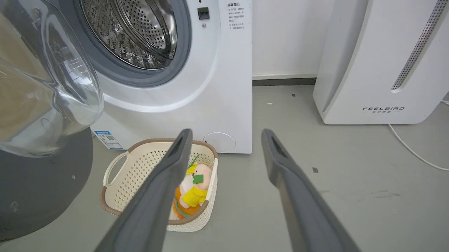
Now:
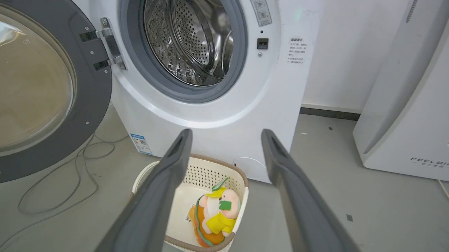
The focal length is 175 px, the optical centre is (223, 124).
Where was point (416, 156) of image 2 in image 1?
[367, 106]
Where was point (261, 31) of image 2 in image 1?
[200, 1]
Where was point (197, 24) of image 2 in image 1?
[146, 6]
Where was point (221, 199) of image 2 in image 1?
[194, 174]
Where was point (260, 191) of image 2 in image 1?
[231, 162]
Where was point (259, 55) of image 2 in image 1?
[203, 25]
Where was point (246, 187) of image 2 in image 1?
[215, 159]
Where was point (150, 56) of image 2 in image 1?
[96, 45]
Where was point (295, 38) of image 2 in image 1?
[231, 3]
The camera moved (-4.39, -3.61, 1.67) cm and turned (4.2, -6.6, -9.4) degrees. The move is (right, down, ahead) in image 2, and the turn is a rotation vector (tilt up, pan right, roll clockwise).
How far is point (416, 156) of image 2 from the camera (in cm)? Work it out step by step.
Same point in image 1: (367, 106)
Lens distortion: too large to triangulate
Depth by eye ≈ 53.7 cm
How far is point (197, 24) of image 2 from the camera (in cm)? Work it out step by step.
Same point in image 1: (146, 6)
Lens distortion: small
Corrected for the turn = (146, 6) rotated by (-4.2, 6.6, 9.4) degrees = (189, 19)
Disparity in x = 189 − 197 = -8 px, too small to triangulate
Depth by eye ≈ 72.6 cm
